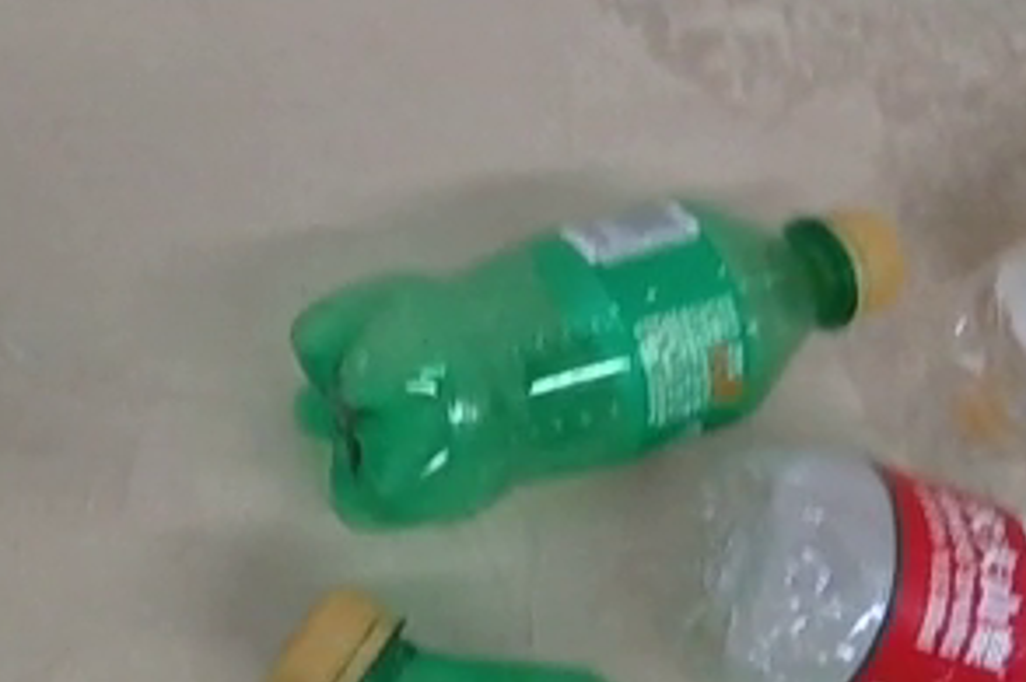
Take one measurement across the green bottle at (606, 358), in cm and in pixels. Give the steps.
Actual span ≈ 5.6 cm
Opposite edges: (573, 229), (632, 456)
Span in pixels = √((632 − 573)² + (456 − 229)²) = 235 px
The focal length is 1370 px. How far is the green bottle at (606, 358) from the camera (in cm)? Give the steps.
Distance = focal length × actual span ÷ span in pixels = 1370 × 5.6 ÷ 235 = 32.6 cm
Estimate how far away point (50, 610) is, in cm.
32.5
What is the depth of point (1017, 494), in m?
0.38
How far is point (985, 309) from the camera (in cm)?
37.0
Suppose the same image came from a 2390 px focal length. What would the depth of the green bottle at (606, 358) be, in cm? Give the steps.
Distance = focal length × actual span ÷ span in pixels = 2390 × 5.6 ÷ 235 = 57.0 cm
